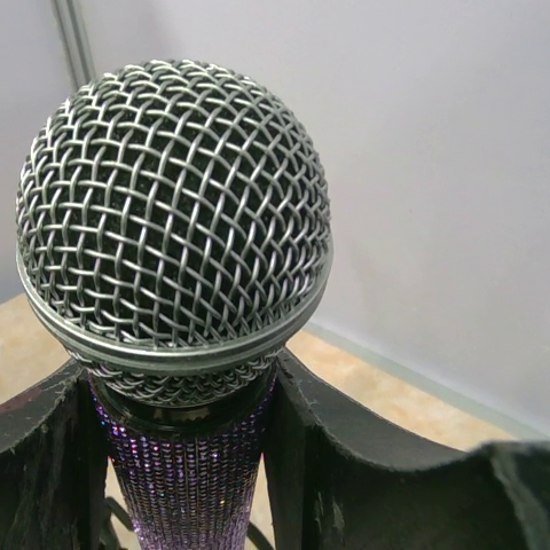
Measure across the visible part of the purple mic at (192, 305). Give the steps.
Actual size ~ 4.6 cm
Edges: (31, 305), (316, 305)
Size in the image = 316 - 31 = 285 px
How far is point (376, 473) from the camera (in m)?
0.052
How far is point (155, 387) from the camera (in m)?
0.083
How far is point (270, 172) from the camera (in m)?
0.074
